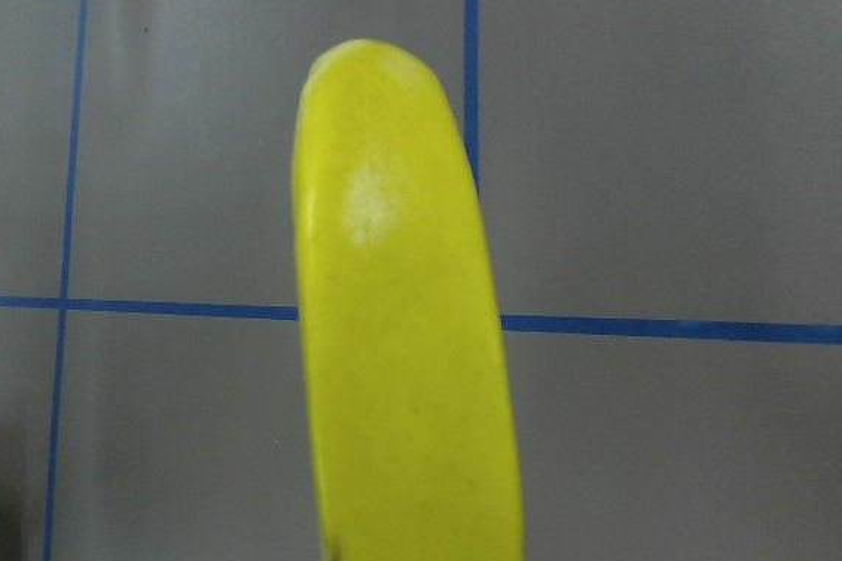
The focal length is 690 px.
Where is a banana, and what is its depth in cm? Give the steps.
Position in the image: (400, 331)
Edges: (301, 335), (498, 317)
Size in the image = √((498 - 301)² + (335 - 317)²) = 198 px
True size ≈ 3.5 cm
Depth = focal length · true size / size in the image = 690 · 3.5 / 198 = 12.2 cm
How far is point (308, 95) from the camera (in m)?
0.144
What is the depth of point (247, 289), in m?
0.536
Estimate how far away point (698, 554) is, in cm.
37.2
